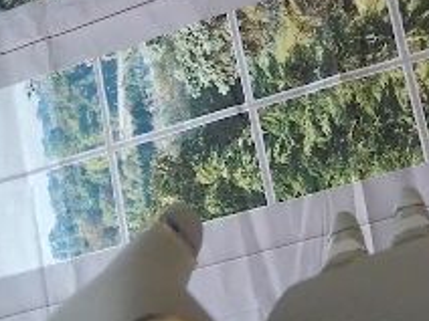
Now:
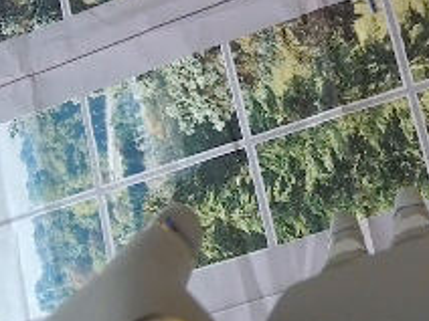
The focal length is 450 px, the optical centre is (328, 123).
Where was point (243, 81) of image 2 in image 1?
[248, 48]
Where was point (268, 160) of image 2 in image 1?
[269, 123]
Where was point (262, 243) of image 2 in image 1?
[261, 201]
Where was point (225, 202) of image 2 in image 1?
[228, 162]
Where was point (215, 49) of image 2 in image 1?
[222, 17]
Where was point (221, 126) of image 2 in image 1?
[226, 90]
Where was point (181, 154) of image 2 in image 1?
[187, 115]
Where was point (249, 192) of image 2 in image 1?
[251, 153]
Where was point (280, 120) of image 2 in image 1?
[281, 85]
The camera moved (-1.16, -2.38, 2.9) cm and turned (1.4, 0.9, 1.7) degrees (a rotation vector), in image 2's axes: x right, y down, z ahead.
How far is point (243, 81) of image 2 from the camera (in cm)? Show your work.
In image 1: (248, 48)
Lens distortion: small, but non-square pixels can throw off triangulation
Depth by eye ≈ 54.3 cm
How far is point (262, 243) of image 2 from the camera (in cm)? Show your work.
In image 1: (261, 201)
Lens distortion: small, but non-square pixels can throw off triangulation
Depth by eye ≈ 52.3 cm
